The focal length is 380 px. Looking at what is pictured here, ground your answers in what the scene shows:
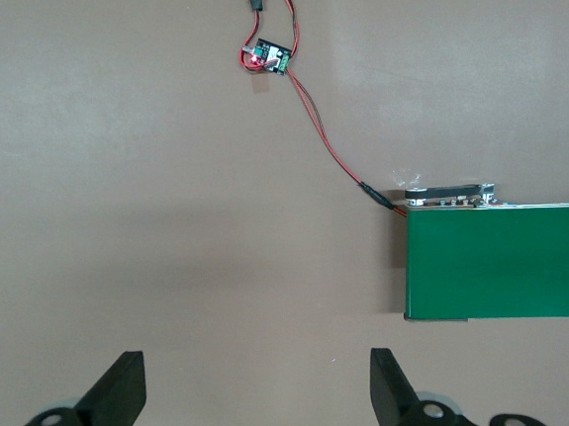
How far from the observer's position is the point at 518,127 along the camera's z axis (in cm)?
52.6

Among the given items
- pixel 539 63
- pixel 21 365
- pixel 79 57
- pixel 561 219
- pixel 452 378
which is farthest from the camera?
pixel 21 365

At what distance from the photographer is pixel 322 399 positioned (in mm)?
622

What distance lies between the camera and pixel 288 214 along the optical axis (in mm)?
570

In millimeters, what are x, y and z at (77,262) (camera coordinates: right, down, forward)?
(-330, 79, 607)

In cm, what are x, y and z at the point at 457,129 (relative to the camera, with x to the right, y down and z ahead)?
(24.1, -11.6, 53.2)

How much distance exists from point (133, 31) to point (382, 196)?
16.73 inches

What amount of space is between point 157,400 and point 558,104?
759 mm

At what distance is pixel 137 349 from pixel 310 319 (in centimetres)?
29.0

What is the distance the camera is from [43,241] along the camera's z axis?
60.5 cm

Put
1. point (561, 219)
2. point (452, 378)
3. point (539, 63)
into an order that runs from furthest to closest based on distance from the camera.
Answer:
point (452, 378), point (539, 63), point (561, 219)

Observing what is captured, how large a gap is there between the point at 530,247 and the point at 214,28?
51.2cm

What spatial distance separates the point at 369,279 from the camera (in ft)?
1.90

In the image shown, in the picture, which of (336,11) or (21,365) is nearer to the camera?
(336,11)

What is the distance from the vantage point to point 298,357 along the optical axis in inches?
24.06

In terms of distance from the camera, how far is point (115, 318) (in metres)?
0.62

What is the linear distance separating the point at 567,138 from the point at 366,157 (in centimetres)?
27.4

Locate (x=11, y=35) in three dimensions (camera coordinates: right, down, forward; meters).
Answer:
(-0.394, -0.257, 0.549)

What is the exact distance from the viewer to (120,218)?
23.19 inches

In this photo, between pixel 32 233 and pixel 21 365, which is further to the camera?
pixel 21 365

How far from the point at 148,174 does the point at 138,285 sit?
7.02 inches

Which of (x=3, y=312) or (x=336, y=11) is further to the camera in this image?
(x=3, y=312)

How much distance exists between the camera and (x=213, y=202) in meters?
0.57
